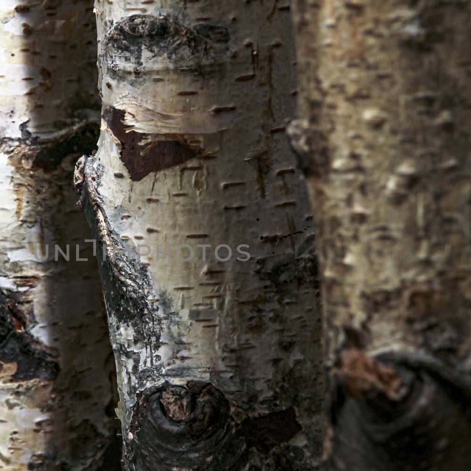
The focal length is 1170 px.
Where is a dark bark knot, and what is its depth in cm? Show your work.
Location: (198, 436)
Endpoints: (127, 439), (300, 429)
Span in the image = √((300 − 127)² + (439 − 429)²) = 173 px
True span ≈ 7.8 cm
Distance from the camera = focal length × true span ÷ span in the image = 1170 × 7.8 ÷ 173 = 52.8 cm
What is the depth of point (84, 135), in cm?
61.4
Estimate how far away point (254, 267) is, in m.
0.522
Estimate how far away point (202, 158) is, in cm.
51.2
